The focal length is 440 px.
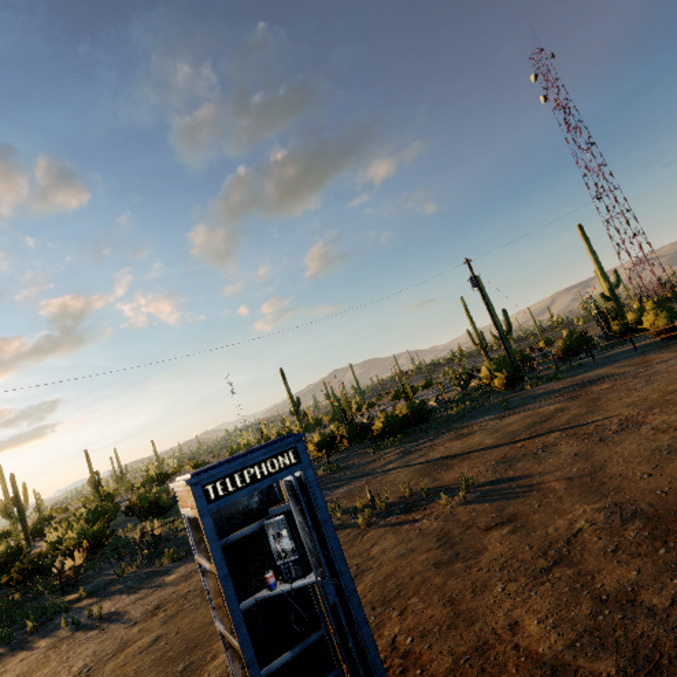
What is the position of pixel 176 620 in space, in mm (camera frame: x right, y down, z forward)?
(-3176, 5605, 9099)

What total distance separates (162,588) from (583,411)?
1270 centimetres

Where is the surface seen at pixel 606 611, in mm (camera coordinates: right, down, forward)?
(2631, 2680, 4168)

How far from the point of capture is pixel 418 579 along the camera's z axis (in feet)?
21.3

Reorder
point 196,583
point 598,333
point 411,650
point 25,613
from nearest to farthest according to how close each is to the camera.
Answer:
point 411,650 → point 196,583 → point 25,613 → point 598,333

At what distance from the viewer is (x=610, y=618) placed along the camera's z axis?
4.05m

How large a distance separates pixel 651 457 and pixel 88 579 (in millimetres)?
18445

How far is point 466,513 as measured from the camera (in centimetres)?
838

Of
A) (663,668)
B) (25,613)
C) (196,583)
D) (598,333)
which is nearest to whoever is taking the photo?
(663,668)

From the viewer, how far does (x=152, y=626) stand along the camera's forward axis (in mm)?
9185

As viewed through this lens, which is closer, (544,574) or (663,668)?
(663,668)

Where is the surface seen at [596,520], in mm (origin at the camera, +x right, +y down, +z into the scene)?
(3684, 2590, 6032)

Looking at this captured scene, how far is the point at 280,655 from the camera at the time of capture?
4.25 meters

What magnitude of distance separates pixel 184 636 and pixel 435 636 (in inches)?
206

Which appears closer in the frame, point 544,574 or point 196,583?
point 544,574

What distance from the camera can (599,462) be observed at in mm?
8173

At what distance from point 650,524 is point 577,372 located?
1939 centimetres

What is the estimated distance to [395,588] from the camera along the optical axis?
21.4 feet

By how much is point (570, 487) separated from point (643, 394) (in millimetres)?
6395

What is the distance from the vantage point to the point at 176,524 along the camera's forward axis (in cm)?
2064

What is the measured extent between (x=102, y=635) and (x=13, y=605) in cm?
800

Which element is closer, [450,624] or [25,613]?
[450,624]

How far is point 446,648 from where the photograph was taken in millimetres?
4686
